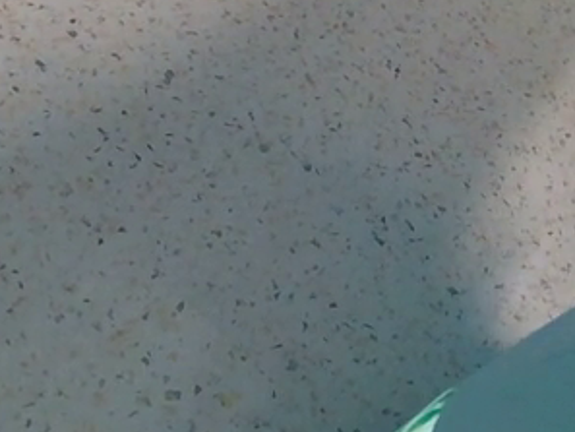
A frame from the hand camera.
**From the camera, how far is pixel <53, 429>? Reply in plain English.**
Measured from the camera, pixel <53, 429> is 198 millimeters away.

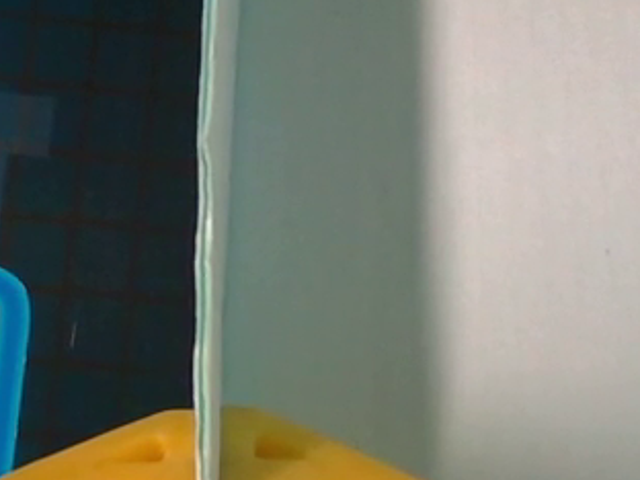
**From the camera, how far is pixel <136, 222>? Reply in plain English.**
Measured from the camera, pixel <136, 222> is 430 millimeters away.

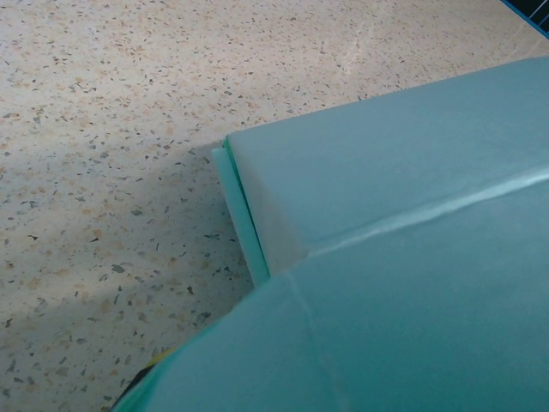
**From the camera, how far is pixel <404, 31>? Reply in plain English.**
Measured from the camera, pixel <404, 31> is 328 millimeters away.

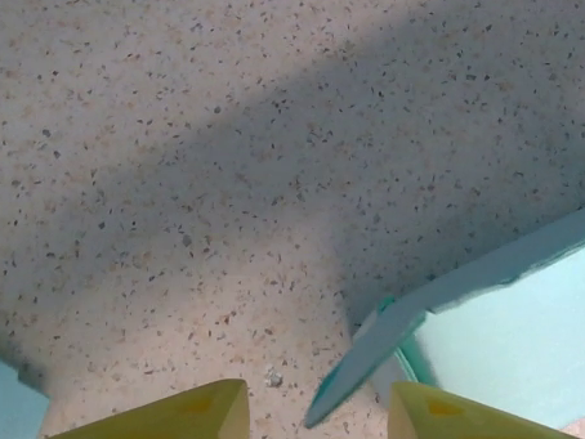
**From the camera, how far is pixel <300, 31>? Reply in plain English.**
Measured from the camera, pixel <300, 31> is 243 millimeters away.

